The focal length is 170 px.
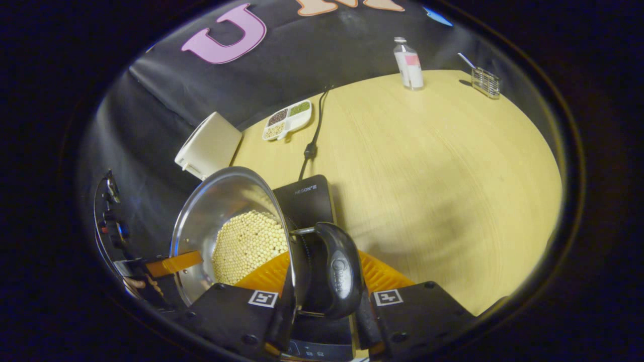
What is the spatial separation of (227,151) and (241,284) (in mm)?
459

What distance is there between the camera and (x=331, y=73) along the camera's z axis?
39.7cm

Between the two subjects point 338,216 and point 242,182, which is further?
point 338,216

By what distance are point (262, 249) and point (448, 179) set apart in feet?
0.92

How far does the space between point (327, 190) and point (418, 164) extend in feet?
0.49

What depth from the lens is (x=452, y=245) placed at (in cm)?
14.2

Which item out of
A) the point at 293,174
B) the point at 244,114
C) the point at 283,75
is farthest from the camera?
the point at 244,114

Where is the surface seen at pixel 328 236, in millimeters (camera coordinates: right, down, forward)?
(4, 40, 108)

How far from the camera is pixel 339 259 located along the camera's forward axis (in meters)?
0.09

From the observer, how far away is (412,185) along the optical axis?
205 millimetres

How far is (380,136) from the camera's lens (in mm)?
271

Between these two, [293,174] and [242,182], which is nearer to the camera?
[242,182]

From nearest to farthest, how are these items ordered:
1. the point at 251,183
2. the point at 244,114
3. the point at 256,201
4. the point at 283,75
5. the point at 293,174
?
1. the point at 251,183
2. the point at 256,201
3. the point at 293,174
4. the point at 283,75
5. the point at 244,114

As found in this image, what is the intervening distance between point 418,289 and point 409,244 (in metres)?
0.13

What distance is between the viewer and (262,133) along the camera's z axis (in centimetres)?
44.8

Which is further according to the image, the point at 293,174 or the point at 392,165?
the point at 293,174

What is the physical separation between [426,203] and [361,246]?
110mm

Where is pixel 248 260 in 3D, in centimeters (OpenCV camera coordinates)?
(-10.2, 11.7, 18.5)

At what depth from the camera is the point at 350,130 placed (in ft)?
1.01

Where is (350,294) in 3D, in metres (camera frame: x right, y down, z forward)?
(0.017, 0.074, 0.075)

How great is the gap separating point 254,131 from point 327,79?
31.1cm

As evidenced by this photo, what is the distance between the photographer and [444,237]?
0.499ft

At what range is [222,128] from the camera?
1.310 ft
